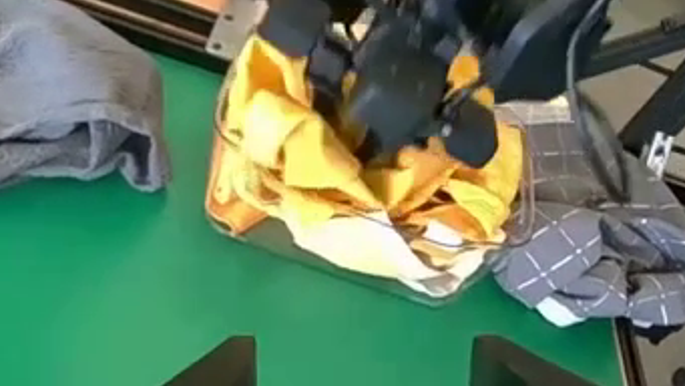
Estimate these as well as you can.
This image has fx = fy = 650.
Prompt: Which is closer: the spot at pixel <358, 232>, the spot at pixel <139, 23>? Answer in JSON.
Response: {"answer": "spot at pixel <358, 232>"}

Prompt: Give me the depth of the spot at pixel <402, 356>. (in cm) Answer in JSON.
Response: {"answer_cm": 51.4}

Prompt: In terms of depth, which comes first from the camera: the spot at pixel <585, 322> or the spot at pixel <332, 67>? Answer in JSON.
Response: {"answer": "spot at pixel <332, 67>"}

Prompt: Estimate the camera's range to the spot at pixel <260, 252>. (in cm) Answer in JSON.
Response: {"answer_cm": 53.4}

Prompt: At what distance from the camera does the spot at pixel <103, 204> appear? (in cm) Answer in JSON.
Response: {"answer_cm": 51.1}

Prompt: What's the straight distance from the spot at pixel <358, 232> over to the spot at pixel <402, 356>? (in cm) Answer in JSON.
Response: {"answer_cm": 11.7}

Prompt: how far apart the spot at pixel <139, 23> and the spot at pixel <260, 252>
(in cm) Answer in JSON.
Response: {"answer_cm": 28.3}

